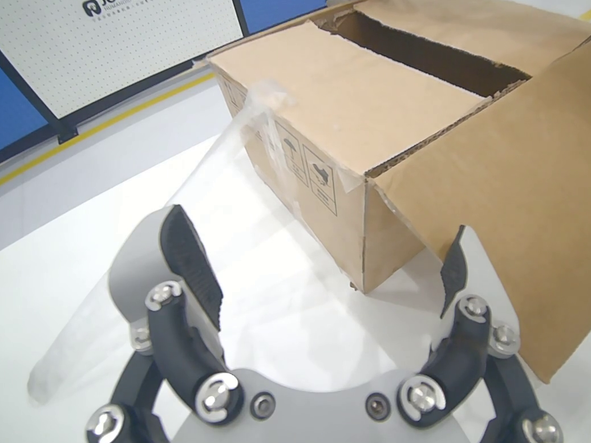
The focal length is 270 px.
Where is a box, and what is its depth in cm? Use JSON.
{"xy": [401, 165], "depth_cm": 13.8}
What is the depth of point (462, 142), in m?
0.143
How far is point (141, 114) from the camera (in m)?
1.871
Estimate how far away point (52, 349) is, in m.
0.265
